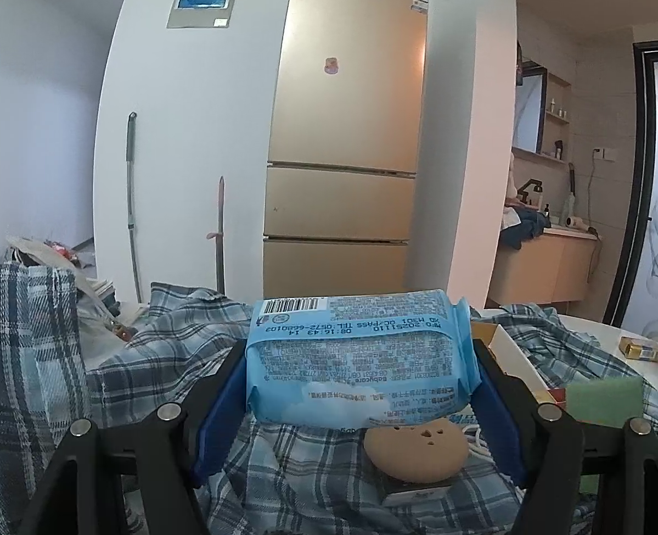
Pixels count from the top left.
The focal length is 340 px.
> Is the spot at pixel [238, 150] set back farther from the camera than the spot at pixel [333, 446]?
Yep.
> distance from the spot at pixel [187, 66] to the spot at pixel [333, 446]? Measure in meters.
1.68 meters.
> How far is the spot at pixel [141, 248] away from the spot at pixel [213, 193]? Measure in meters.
0.47 meters.
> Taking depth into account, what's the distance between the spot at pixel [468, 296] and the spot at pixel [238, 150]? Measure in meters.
1.27 meters.
